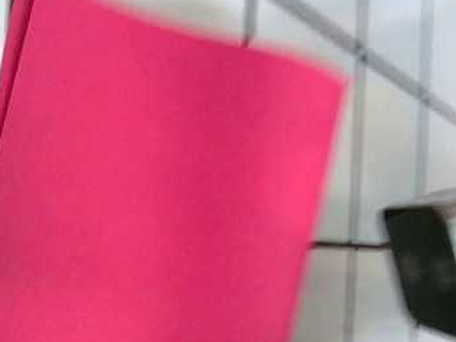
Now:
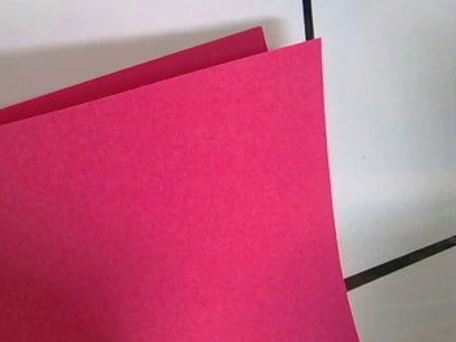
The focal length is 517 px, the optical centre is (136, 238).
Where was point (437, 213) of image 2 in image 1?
[326, 219]
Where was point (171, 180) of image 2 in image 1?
[146, 116]
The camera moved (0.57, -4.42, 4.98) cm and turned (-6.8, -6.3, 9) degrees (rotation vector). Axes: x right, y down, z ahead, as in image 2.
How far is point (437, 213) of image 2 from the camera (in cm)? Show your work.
In image 1: (326, 219)
Lens distortion: small
Corrected for the turn = (326, 219) rotated by (6.8, 6.3, -9) degrees = (386, 118)
Disparity in y = 118 - 213 = -95 px
Pixels from centre = 118 - 238 = -120 px
Depth = (focal length * move down - pixels from centre * move ahead) / disparity = (517 * (-4.42) - (-120) * 4.98) / (-95) = (-2285.14 - (-597.6)) / (-95) = -1687.54 / (-95) = 17.8 cm
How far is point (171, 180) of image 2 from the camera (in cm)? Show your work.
In image 1: (146, 116)
Lens distortion: small
Corrected for the turn = (146, 116) rotated by (6.8, 6.3, -9) degrees = (179, 44)
Disparity in y = 44 - 180 = -136 px
Pixels from centre = 44 - 238 = -194 px
Depth = (focal length * move down - pixels from centre * move ahead) / disparity = (517 * (-4.42) - (-194) * 4.98) / (-136) = (-2285.14 - (-966.12)) / (-136) = -1319.02 / (-136) = 9.7 cm
